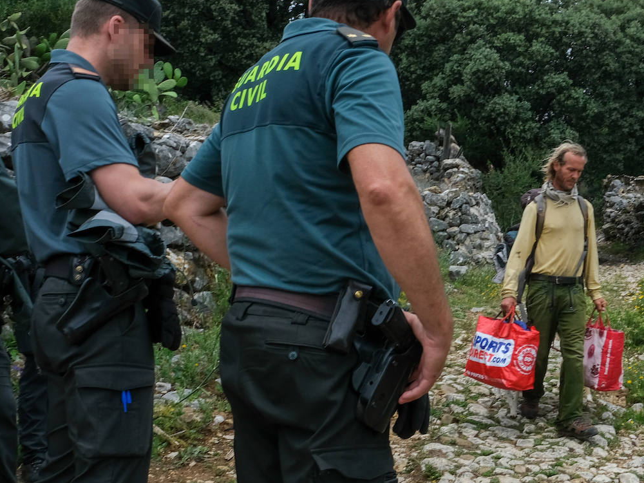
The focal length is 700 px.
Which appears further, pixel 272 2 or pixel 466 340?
pixel 272 2

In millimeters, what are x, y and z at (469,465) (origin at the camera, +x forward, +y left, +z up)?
(4818, -1025, -1552)

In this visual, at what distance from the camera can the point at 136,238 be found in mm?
2282

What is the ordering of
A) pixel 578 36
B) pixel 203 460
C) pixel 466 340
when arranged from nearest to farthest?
pixel 203 460 < pixel 466 340 < pixel 578 36

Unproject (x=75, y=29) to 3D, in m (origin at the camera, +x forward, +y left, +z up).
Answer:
(2.63, 0.90, 0.77)

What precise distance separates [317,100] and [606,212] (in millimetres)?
27612

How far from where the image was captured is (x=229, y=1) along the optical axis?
78.2 feet

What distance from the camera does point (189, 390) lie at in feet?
18.2

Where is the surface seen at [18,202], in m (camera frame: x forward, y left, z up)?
(3.04, 1.27, 0.16)

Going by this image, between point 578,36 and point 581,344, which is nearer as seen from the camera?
point 581,344

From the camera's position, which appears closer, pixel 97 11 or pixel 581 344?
pixel 97 11

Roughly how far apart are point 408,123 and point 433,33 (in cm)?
365

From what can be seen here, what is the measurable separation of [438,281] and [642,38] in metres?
24.8

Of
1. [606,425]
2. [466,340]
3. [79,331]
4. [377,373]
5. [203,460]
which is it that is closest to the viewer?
[377,373]

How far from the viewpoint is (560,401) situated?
5.44m

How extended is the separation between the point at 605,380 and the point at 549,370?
190 centimetres

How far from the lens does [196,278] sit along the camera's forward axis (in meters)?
7.35

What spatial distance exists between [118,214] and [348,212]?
869 mm

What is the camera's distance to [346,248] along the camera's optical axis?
74.0 inches

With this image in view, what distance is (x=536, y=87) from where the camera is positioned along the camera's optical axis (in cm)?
2290

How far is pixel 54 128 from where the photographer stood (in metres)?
2.37

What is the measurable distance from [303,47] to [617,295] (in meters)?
10.9

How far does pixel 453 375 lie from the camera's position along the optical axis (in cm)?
720
